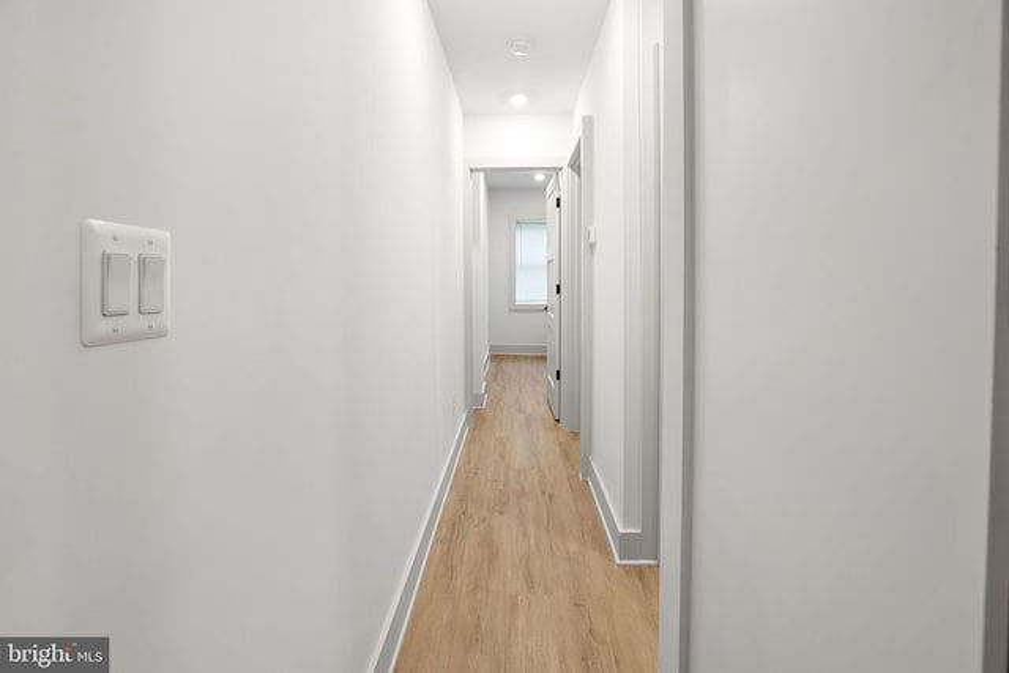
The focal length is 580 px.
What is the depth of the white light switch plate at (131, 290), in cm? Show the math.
Opposite edges: (123, 223), (123, 343)
True span ≈ 11.8 cm
Span in the image = 343 - 223 = 120 px
Depth = focal length × true span / span in the image = 580 × 11.8 / 120 = 57.0 cm
